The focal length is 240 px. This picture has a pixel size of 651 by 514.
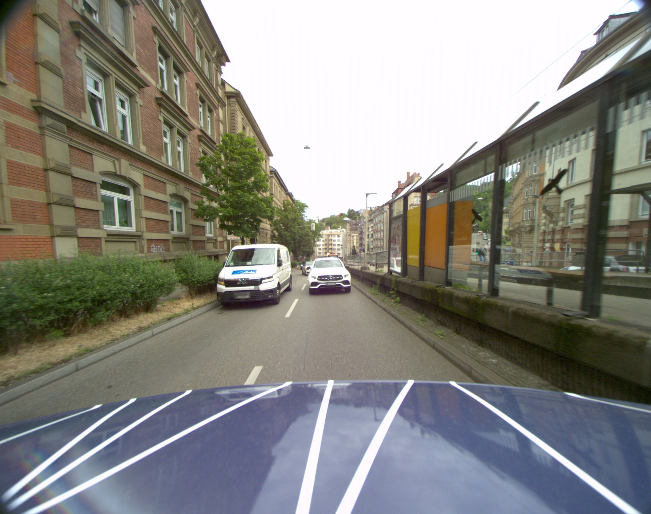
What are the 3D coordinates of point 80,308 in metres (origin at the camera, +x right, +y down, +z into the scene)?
(-4.21, 0.90, 4.21)

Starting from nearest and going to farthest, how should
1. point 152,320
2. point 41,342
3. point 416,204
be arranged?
point 41,342
point 152,320
point 416,204

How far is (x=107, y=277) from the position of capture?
5189 millimetres

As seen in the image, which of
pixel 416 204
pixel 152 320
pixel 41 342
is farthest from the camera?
pixel 416 204

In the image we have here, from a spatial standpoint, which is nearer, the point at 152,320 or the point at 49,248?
the point at 152,320

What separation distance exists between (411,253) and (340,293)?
17.5ft

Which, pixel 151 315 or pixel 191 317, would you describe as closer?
pixel 151 315

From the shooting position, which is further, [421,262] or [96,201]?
[96,201]

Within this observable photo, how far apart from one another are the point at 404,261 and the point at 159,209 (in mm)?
11295

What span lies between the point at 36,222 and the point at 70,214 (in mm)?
862

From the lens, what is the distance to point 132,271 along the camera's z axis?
234 inches

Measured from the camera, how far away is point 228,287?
24.8 feet

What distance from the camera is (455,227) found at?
4434mm

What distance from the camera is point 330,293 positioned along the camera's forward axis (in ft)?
37.0

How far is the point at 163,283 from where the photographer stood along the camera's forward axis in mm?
6443

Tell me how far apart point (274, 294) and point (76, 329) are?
4.49 metres

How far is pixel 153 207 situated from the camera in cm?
1113

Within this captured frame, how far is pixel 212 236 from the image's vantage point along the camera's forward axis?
1757 cm

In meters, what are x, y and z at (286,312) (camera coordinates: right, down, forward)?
(-1.22, 1.80, 7.64)

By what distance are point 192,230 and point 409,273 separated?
1302 cm

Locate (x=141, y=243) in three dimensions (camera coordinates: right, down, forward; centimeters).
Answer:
(-773, -55, 1033)

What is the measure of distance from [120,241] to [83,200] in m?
1.91

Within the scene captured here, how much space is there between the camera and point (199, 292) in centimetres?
898
